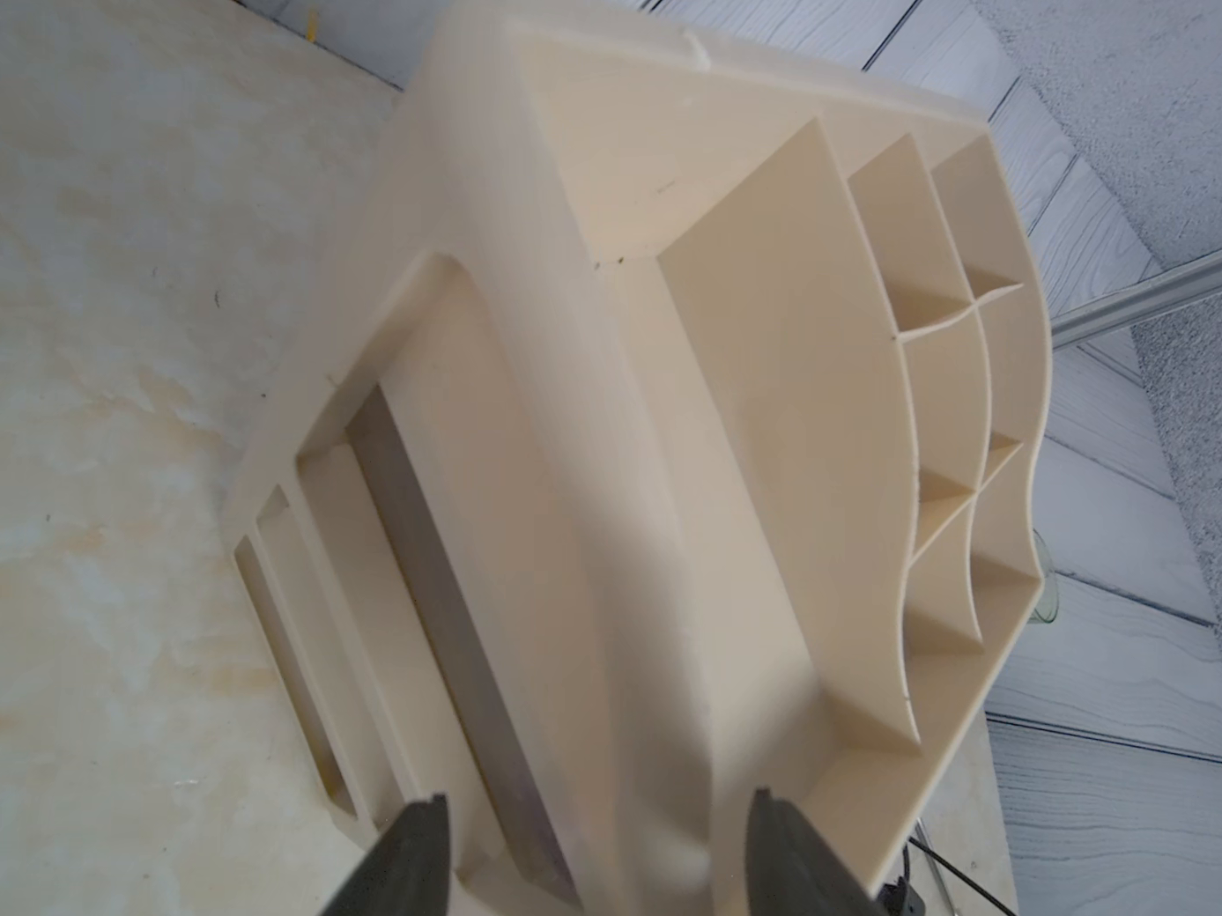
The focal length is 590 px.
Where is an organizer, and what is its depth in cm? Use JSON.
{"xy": [629, 514], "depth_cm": 7.5}
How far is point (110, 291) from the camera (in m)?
0.283
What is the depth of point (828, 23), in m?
0.398
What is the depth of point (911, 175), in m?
0.159
